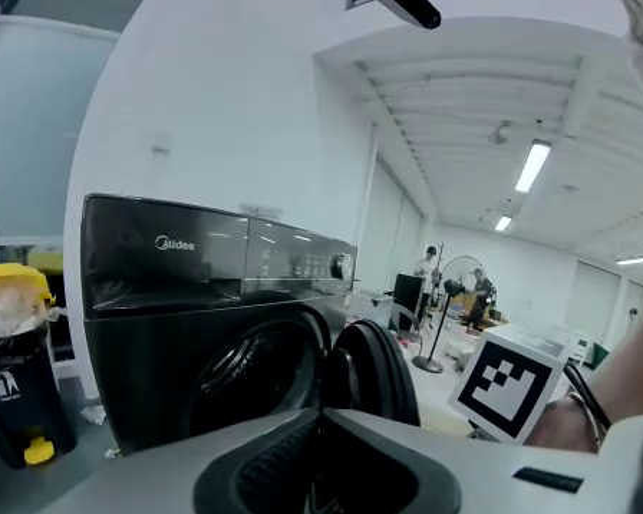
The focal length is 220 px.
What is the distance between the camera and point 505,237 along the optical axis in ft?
15.14

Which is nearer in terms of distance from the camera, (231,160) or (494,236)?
(231,160)

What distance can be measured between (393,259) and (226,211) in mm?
4043

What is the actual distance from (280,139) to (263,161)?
0.728 feet

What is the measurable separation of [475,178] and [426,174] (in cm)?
84.8

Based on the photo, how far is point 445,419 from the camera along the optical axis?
1.33 meters

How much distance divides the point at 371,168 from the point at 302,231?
7.654 ft

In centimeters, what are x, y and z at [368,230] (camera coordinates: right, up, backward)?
(63.6, 37.2, -296.9)

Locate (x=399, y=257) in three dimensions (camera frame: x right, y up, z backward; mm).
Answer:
(1590, 15, -4305)

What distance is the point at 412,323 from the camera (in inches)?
101.54

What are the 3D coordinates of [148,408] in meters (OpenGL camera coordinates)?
(-0.245, -0.199, -0.202)

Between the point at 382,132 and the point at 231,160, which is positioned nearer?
the point at 231,160

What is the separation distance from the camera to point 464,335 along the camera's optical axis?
2964mm

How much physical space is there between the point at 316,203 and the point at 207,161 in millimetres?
945

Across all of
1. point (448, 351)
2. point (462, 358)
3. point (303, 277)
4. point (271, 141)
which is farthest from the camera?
point (448, 351)

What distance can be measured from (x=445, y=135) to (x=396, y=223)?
1698 mm

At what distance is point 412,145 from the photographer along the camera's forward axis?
298.0 cm

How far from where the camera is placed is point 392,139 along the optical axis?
276.0 cm

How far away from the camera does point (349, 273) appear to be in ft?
1.87

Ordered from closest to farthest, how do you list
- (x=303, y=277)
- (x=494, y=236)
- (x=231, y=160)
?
1. (x=303, y=277)
2. (x=231, y=160)
3. (x=494, y=236)

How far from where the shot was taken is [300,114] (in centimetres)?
152.3

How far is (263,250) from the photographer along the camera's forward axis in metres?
0.34

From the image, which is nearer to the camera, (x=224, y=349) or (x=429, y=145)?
(x=224, y=349)
